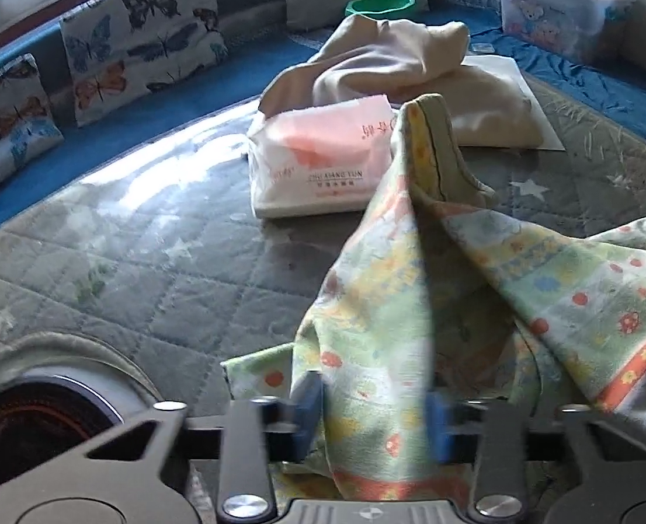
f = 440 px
<question>Estimate, in the real 3D scene, the distance from the spot at pixel (45, 171) to the spot at pixel (624, 300). Measure in millimeters. Roughly is fine.</question>
<answer>The spot at pixel (45, 171) and the spot at pixel (624, 300) sit about 1458 mm from each other.</answer>
<question>Estimate, in the real 3D scene, the distance from the spot at pixel (345, 463) to the spot at pixel (58, 423). Measure in millimeters. Roughly is fine.</question>
<answer>The spot at pixel (345, 463) and the spot at pixel (58, 423) sit about 202 mm from each other.</answer>
<question>Estimate, in the real 3D scene, the distance from the spot at pixel (170, 161) to the spot at pixel (282, 385). Measure in millimeters. Roughly is fine.</question>
<answer>The spot at pixel (170, 161) and the spot at pixel (282, 385) sit about 278 mm from each other.</answer>
<question>Camera-to-spot at pixel (58, 423) range (millimeters)? Roughly is fine.</question>
<answer>The distance from the camera to the spot at pixel (58, 423) is 228 mm.</answer>
<question>Depth of the spot at pixel (345, 463) from the viewer (millimeters)? Roughly is fine.</question>
<answer>The camera's distance to the spot at pixel (345, 463) comes out to 142 mm.</answer>
